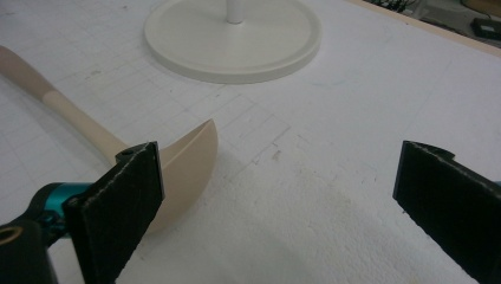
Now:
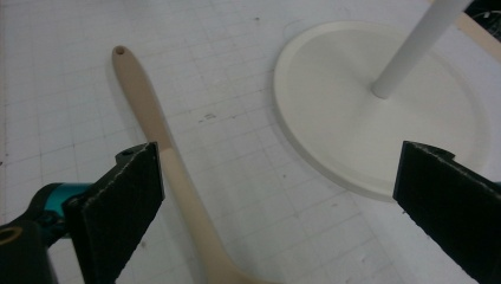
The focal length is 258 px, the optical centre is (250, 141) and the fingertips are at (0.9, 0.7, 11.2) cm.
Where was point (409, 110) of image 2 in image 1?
[260, 26]
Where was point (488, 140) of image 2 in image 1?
[319, 29]
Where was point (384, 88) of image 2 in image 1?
[234, 14]
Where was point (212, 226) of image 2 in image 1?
[112, 136]
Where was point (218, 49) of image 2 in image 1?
[93, 31]
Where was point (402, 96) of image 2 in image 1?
[251, 18]
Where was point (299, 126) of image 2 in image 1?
[173, 54]
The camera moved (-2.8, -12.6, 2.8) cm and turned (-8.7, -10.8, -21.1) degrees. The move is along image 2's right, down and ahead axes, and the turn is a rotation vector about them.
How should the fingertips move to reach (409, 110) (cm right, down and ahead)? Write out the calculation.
Same point in image 1: (260, 26)
Lens distortion: small
Without the rotation = (260, 26) rotated by (8.7, 10.8, 21.1) degrees = (366, -8)
Parallax in y = -8 - 110 = -118 px
Pixels from centre = -8 - 141 = -149 px
Depth = (focal length × move down - pixels from centre × move ahead) / parallax = (258 × (-12.6) - (-149) × 2.8) / (-118) = (-3250.8 - (-417.2)) / (-118) = -2833.6 / (-118) = 24.0 cm
Right of the camera ≈ 15.0 cm
Down from the camera ≈ -2.9 cm
From the fingertips = (right, down, depth) - fingertips = (15.0, -2.9, 24.0) - (0.9, 0.7, 11.2) = (14.1, -3.6, 12.8) cm
Would closing now pinch that exact spot? no
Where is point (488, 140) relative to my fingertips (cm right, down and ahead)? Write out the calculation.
Same point in image 1: (319, 29)
Lens distortion: small
Without the rotation = (319, 29) rotated by (8.7, 10.8, 21.1) degrees = (433, 16)
Parallax in y = 16 - 140 = -124 px
Pixels from centre = 16 - 141 = -125 px
Depth = (focal length × move down - pixels from centre × move ahead) / parallax = (258 × (-12.6) - (-125) × 2.8) / (-124) = (-3250.8 - (-350)) / (-124) = -2900.8 / (-124) = 23.4 cm
Right of the camera ≈ 21.9 cm
Down from the camera ≈ -0.1 cm
From the fingertips = (right, down, depth) - fingertips = (21.9, -0.1, 23.4) - (0.9, 0.7, 11.2) = (21.0, -0.8, 12.2) cm
Would closing now pinch that exact spot? no
